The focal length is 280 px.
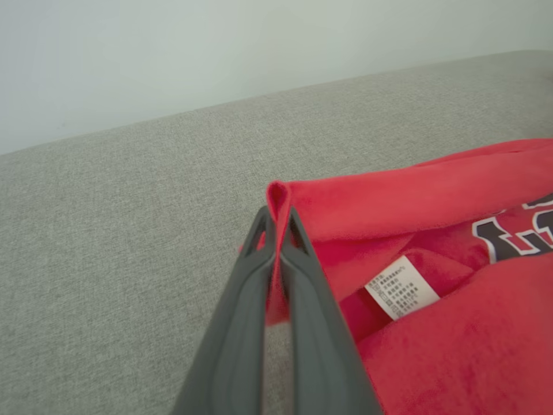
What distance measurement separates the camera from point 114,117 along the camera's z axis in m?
0.369

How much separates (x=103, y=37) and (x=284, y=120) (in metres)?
0.235

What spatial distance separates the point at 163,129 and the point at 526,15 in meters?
0.734

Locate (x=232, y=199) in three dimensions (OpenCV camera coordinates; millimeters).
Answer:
(-29, -5, 187)

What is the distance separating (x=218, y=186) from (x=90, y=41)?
0.855ft

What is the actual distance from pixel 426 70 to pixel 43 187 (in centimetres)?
41.9

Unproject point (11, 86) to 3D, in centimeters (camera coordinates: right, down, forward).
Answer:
(-29.3, -13.3, 28.6)

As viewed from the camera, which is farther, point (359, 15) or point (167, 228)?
point (359, 15)

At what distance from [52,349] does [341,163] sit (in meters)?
0.202

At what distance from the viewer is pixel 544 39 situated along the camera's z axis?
59.7 cm

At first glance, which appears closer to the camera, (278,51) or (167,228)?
(167,228)

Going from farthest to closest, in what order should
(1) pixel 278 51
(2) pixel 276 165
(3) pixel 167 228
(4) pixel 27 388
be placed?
1. (1) pixel 278 51
2. (2) pixel 276 165
3. (3) pixel 167 228
4. (4) pixel 27 388

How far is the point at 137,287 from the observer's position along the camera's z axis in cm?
14.5

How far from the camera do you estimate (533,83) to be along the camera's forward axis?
1.067 feet

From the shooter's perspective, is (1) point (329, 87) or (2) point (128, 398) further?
(1) point (329, 87)

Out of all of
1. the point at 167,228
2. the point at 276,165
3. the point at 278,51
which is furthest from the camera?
the point at 278,51

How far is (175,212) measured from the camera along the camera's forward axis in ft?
0.583

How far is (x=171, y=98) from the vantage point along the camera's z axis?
393 millimetres

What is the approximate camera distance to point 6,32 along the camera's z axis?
0.254 meters

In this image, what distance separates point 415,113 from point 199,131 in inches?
7.91

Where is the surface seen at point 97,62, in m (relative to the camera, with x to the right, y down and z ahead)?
(-0.211, -0.170, 0.314)

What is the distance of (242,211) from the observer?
181 mm

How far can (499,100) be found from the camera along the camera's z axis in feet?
0.950
